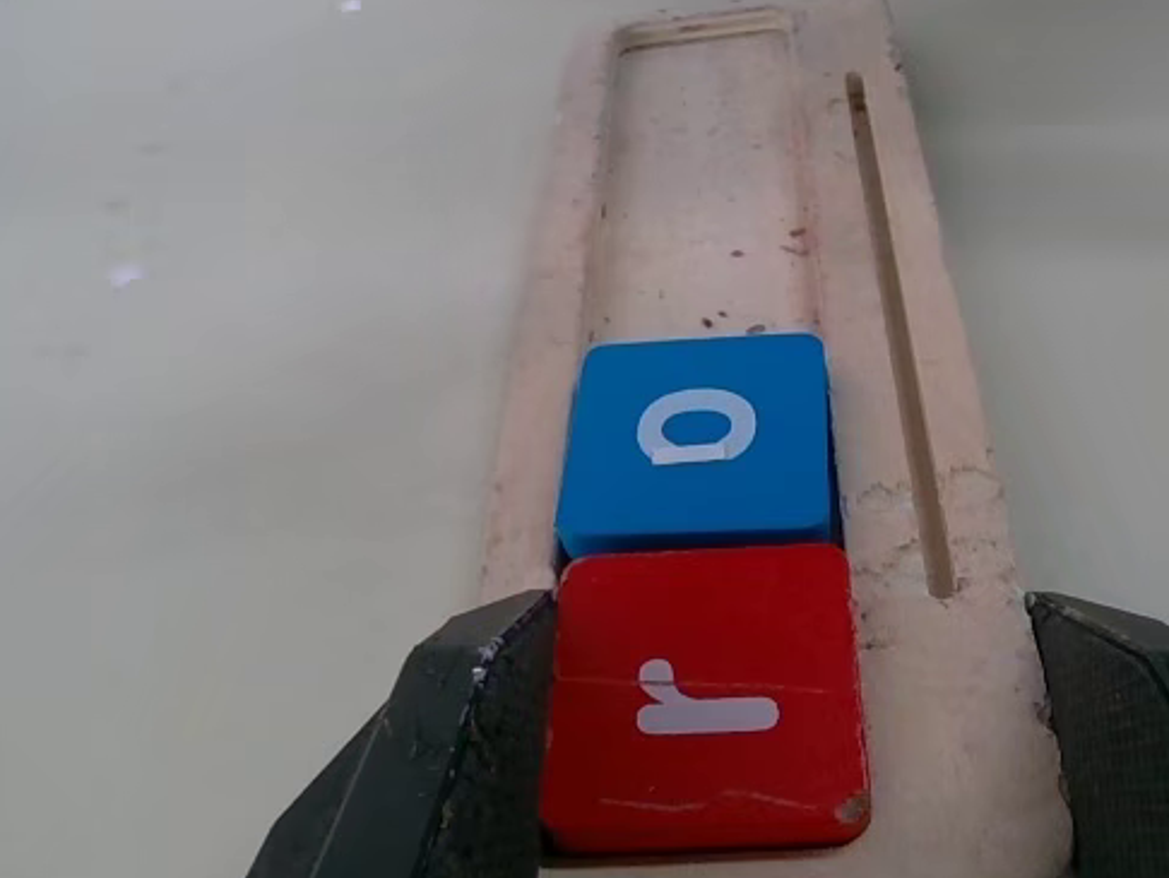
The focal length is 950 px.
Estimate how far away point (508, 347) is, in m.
0.14
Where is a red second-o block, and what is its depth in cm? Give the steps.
Pixel: (703, 693)
Edges: (692, 552), (707, 848)
Size in the image = √((707 - 692)² + (848 - 552)²) = 296 px
Physical size ≈ 3.2 cm
Distance = focal length · physical size / size in the image = 950 · 3.2 / 296 = 10.3 cm
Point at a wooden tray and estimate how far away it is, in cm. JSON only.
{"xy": [737, 186], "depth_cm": 15.7}
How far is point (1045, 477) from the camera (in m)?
0.11
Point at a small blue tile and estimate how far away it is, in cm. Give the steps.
Pixel: (698, 439)
Edges: (569, 451), (829, 437)
Size in the image = √((829 - 569)² + (451 - 437)²) = 260 px
Physical size ≈ 3.2 cm
Distance = focal length · physical size / size in the image = 950 · 3.2 / 260 = 11.7 cm
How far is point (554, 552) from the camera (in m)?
0.12
